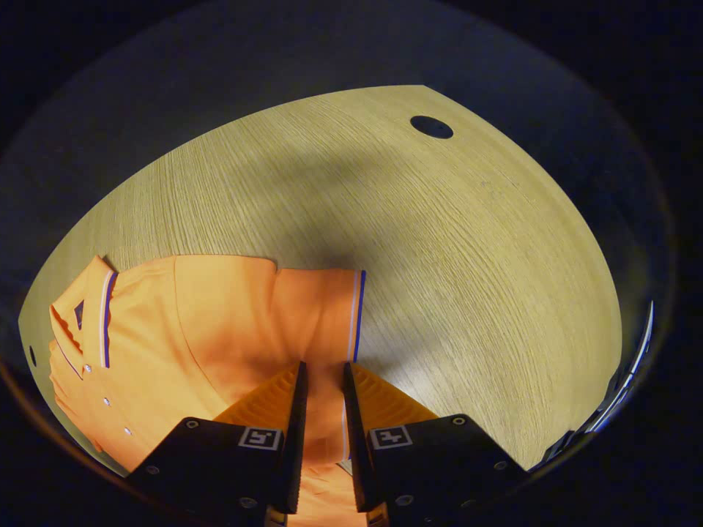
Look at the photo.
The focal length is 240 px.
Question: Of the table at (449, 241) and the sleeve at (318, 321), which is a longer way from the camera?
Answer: the table

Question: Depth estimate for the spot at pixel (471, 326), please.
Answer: 0.155 m

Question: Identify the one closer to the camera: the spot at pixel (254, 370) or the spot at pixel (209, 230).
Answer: the spot at pixel (254, 370)

